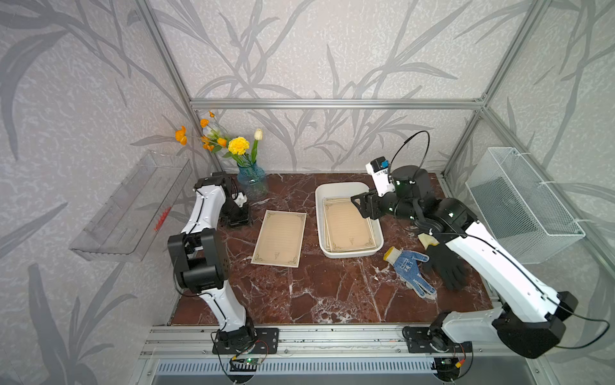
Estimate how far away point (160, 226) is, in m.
0.656
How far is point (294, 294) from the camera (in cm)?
84.8
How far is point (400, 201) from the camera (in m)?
0.535
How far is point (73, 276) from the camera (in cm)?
54.1
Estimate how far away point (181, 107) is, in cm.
93.4
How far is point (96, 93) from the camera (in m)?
0.592
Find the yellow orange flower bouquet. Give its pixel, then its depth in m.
(213, 137), 1.020 m
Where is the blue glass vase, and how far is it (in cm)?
(252, 180), 104.5 cm
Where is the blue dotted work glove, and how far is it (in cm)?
(405, 263), 91.6 cm
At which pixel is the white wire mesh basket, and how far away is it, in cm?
(541, 231), 59.7 cm
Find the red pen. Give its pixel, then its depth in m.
(161, 220), 0.667 m
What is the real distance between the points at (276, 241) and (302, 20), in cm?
80.4
